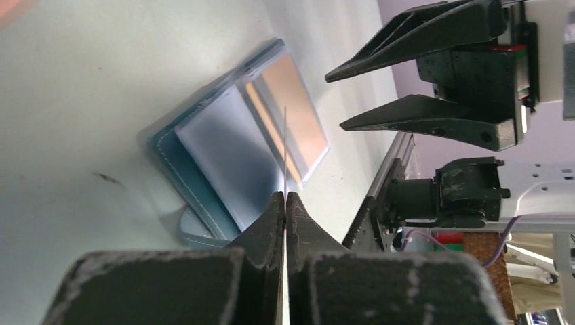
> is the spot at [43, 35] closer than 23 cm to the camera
yes
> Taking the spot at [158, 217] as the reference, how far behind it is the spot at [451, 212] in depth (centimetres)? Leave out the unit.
25
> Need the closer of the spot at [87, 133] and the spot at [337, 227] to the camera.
spot at [87, 133]
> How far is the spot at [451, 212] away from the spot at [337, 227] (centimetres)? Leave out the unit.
19
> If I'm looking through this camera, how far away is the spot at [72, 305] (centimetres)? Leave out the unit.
3
